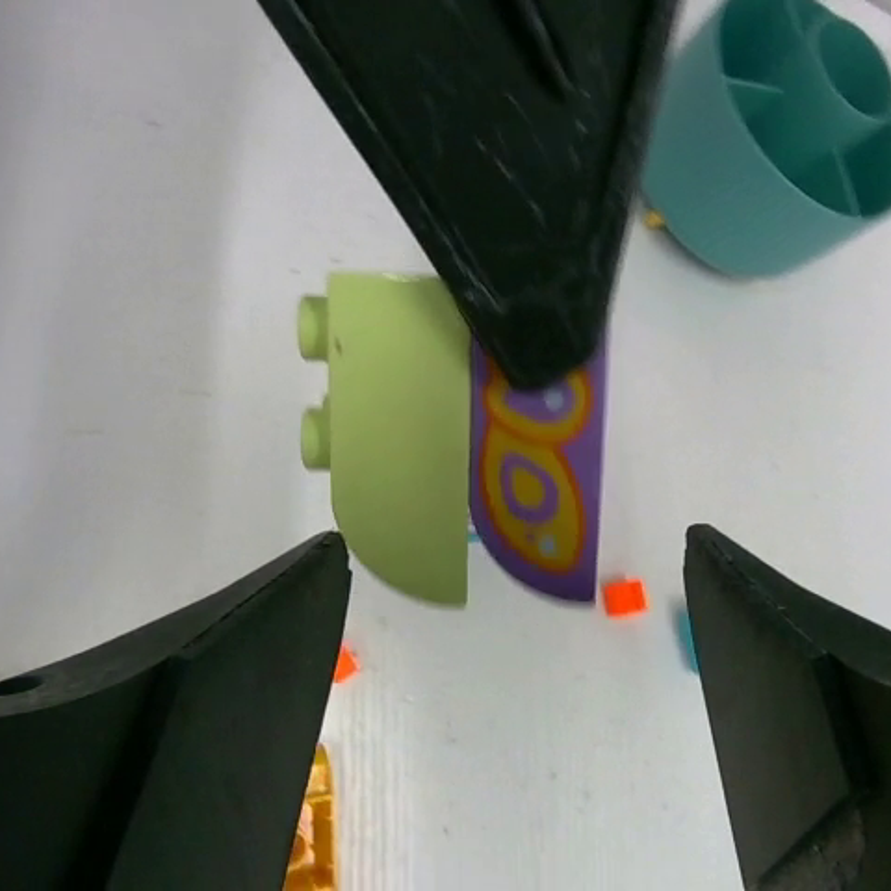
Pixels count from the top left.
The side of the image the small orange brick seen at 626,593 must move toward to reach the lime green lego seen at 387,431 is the left.
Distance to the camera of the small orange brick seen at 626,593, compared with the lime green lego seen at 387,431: farther.
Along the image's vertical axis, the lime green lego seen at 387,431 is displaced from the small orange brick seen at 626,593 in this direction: up.
